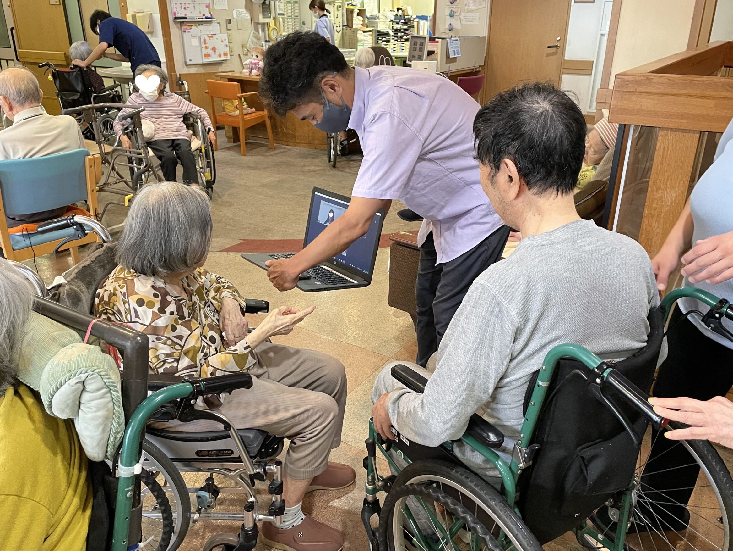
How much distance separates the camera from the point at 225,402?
1.51 metres

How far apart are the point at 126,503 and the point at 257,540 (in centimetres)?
80

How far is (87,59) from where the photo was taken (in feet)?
20.0

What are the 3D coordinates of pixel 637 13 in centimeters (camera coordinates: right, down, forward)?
(183, -177, 401)

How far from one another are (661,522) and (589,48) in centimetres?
752

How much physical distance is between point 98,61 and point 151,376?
8.21 meters

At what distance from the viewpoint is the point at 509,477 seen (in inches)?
44.5

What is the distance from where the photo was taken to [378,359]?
2.77 metres

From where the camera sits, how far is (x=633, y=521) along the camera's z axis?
1724mm

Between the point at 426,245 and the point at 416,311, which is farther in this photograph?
the point at 416,311

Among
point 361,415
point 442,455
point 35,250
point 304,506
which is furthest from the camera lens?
point 35,250

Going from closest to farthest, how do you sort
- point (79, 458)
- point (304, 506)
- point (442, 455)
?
point (79, 458) < point (442, 455) < point (304, 506)

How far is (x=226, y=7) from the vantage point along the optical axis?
7.90 metres

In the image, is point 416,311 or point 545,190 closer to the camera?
point 545,190

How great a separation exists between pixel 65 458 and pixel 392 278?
2.01m

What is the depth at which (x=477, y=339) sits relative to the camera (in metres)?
1.06

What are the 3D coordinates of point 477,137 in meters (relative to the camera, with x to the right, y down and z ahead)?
(0.23, -0.28, 1.21)

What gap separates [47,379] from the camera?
946 millimetres

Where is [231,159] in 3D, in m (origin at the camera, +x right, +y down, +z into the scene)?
(-1.54, -1.32, 6.75)

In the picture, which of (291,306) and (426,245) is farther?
(291,306)

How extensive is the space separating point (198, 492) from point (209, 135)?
13.1 ft

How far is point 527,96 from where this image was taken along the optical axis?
113 centimetres

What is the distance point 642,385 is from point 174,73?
763 centimetres
